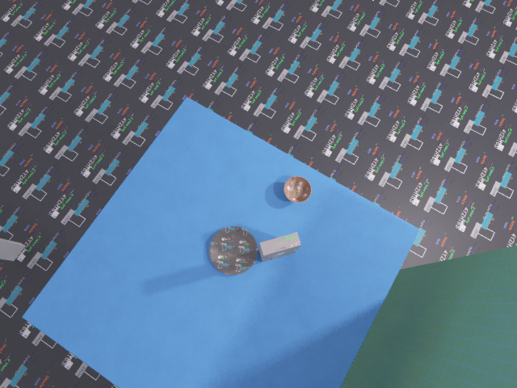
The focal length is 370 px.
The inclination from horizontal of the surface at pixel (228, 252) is 0 degrees.
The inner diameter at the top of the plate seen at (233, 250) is 0.140 meters.
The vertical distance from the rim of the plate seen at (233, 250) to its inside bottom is 0.008 meters.
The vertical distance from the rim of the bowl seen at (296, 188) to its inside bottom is 0.029 meters.
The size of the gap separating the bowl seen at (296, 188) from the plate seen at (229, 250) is 0.156 meters.
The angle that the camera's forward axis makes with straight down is 16 degrees.
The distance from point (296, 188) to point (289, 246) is 0.270 meters.
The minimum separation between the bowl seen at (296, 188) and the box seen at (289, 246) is 0.116 meters.
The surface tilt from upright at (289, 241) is 90 degrees.
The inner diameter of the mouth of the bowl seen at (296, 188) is 0.083 meters.
